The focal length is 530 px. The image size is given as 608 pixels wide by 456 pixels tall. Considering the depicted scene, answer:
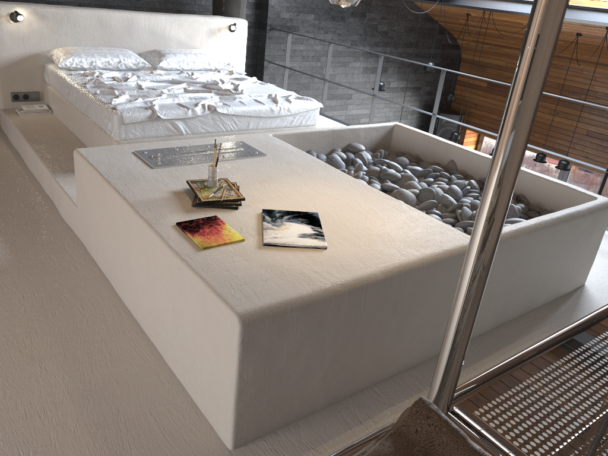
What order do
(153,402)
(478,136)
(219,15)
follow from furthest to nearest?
1. (478,136)
2. (219,15)
3. (153,402)

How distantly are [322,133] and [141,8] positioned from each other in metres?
4.07

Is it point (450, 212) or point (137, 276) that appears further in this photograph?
point (450, 212)

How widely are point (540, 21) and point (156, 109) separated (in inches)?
143

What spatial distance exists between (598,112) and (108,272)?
335 inches

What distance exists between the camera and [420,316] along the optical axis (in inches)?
90.4

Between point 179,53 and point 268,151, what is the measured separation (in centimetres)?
255

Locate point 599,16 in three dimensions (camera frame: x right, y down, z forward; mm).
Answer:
(3557, -2531, 6328)

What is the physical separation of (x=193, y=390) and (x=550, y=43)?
198 centimetres

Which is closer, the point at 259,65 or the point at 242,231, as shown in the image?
the point at 242,231

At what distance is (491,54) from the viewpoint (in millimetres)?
9817

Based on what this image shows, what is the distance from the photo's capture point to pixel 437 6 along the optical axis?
8.83 m

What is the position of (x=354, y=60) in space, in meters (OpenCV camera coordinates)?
(0.86, -2.80, 8.87)

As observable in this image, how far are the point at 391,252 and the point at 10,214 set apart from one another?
2578mm

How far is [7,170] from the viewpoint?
408 centimetres

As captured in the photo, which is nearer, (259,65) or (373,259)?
(373,259)

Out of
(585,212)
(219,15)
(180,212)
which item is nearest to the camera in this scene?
(180,212)

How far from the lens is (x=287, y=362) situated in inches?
73.7

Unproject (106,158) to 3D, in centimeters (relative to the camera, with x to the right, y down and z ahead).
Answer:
(-107, -37, 286)

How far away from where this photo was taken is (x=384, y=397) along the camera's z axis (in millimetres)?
2238

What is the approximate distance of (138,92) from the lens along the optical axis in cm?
409

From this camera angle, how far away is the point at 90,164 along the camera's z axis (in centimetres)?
275

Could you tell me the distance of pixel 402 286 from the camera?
2.13 meters
